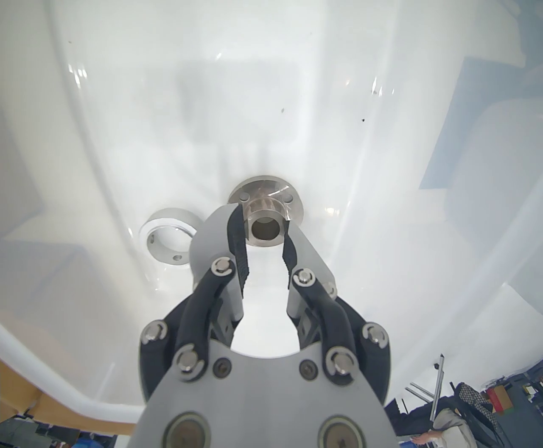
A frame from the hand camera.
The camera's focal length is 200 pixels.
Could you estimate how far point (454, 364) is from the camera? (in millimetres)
Roughly 1978 mm.
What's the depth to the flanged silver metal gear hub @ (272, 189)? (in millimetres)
137 mm, roughly.
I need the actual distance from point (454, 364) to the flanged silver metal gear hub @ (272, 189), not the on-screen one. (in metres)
Just about 3.138 m.
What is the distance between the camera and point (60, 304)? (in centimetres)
I'd say 13.7 cm.
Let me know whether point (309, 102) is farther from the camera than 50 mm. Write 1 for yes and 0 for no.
1
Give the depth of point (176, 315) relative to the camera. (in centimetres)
It's roughly 7.9 cm from the lens.
